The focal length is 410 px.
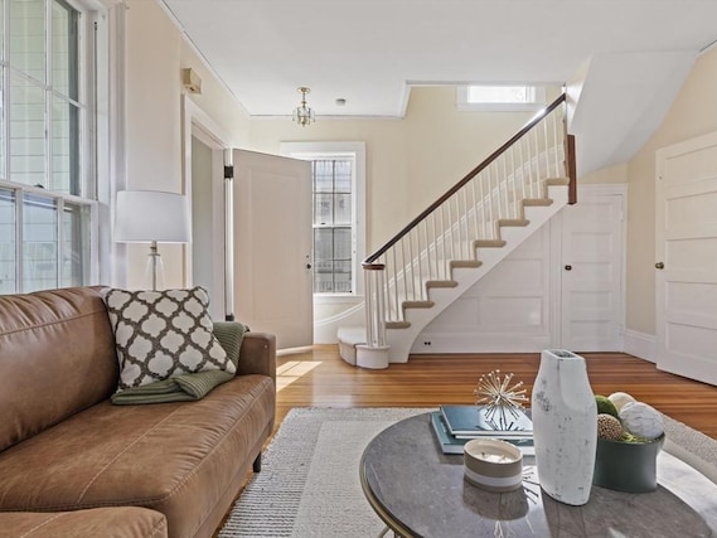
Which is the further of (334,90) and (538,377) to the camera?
(334,90)

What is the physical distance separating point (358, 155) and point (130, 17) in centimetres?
282

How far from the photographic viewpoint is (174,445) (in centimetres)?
122

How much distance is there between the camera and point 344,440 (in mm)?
2336

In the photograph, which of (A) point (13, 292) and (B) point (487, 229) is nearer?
(A) point (13, 292)

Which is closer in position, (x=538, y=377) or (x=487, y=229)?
(x=538, y=377)

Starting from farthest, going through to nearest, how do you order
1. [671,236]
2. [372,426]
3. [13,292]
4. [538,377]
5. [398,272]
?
[398,272]
[671,236]
[372,426]
[13,292]
[538,377]

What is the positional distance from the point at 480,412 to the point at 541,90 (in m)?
4.86

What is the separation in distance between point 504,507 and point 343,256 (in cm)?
429

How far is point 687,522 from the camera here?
0.84m

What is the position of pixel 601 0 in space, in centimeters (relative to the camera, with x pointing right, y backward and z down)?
(162, -267, -179)

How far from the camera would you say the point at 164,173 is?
289 cm

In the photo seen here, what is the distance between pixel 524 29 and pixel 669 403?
9.69 feet

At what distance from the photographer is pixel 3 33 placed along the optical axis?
175 centimetres

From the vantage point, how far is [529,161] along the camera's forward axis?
4170 millimetres

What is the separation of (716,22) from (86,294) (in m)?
4.43

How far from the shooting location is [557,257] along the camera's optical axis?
4.46 meters

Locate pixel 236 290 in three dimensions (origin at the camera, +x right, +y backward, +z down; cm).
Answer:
(-125, -423, 22)

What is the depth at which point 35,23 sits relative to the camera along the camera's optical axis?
76.4 inches

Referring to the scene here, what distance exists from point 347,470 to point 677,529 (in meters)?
1.46

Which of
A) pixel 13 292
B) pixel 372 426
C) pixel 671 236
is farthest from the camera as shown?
pixel 671 236

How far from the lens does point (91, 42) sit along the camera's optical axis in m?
2.28

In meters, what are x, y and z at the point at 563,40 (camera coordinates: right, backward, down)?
(1.64, -3.21, -1.82)
